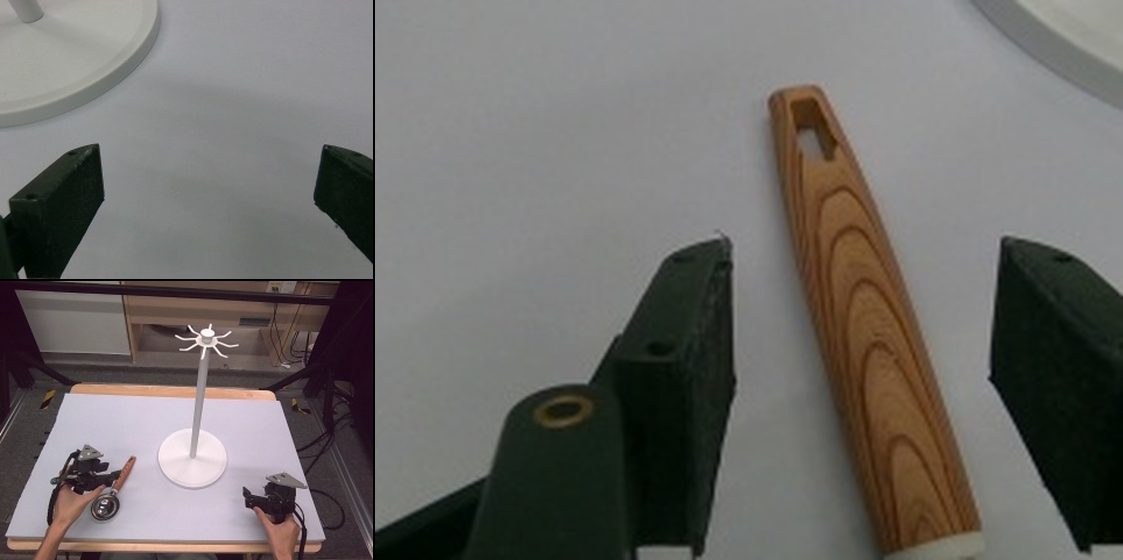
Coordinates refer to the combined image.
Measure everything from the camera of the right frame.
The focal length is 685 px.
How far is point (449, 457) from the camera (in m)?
0.144
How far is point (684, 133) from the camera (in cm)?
18.5
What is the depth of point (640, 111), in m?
0.188
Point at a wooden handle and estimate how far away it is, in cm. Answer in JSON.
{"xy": [863, 351], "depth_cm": 14.2}
